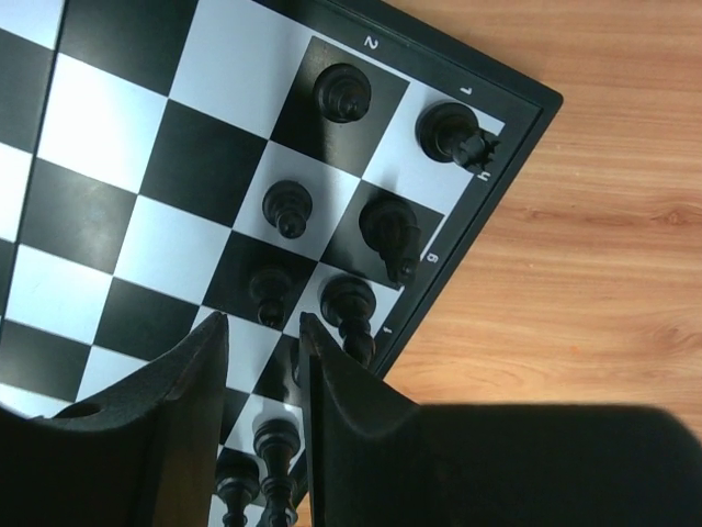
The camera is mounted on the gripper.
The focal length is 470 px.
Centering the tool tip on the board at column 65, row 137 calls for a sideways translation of 5.9 centimetres left.
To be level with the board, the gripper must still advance 3.7 centimetres.
